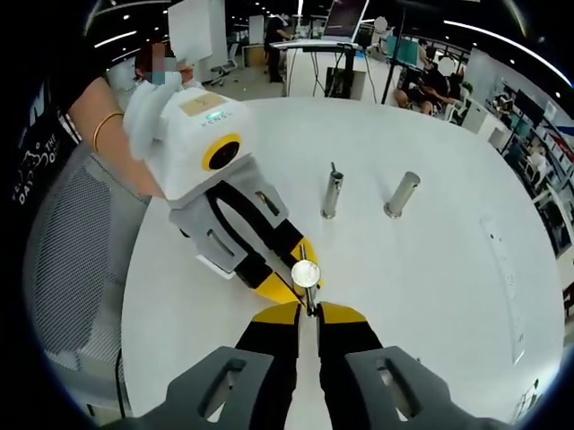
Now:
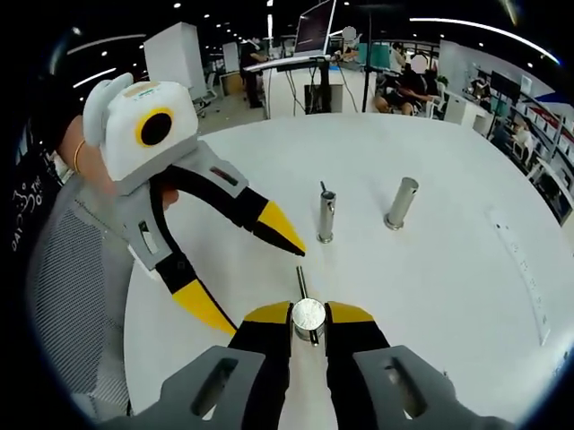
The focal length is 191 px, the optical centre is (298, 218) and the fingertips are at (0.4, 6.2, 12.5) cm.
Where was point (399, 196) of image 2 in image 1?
[401, 188]
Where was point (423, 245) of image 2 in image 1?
[416, 237]
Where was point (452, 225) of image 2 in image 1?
[447, 225]
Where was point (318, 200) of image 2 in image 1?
[327, 178]
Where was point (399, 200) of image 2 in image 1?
[400, 191]
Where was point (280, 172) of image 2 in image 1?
[293, 148]
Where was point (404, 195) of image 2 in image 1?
[405, 188]
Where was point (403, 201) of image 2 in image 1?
[403, 193]
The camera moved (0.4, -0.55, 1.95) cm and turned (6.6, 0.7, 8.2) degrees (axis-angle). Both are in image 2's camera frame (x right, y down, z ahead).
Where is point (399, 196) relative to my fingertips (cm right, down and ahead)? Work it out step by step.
Same point in image 1: (401, 188)
Lens distortion: too large to triangulate
Estimated depth ≈ 18.3 cm
Right of the camera ≈ 10.8 cm
Down from the camera ≈ -2.4 cm
From the fingertips = (right, down, depth) - fingertips = (10.8, -2.4, 18.3) - (0.4, 6.2, 12.5) = (10.4, -8.6, 5.8) cm
Is that point where the fingertips would close? no
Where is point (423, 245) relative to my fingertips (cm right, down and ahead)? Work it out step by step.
Same point in image 1: (416, 237)
Lens distortion: too large to triangulate
Estimated depth ≈ 19.1 cm
Right of the camera ≈ 14.9 cm
Down from the camera ≈ 3.2 cm
From the fingertips = (right, down, depth) - fingertips = (14.9, 3.2, 19.1) - (0.4, 6.2, 12.5) = (14.5, -3.0, 6.6) cm
Is that point where the fingertips would close? no
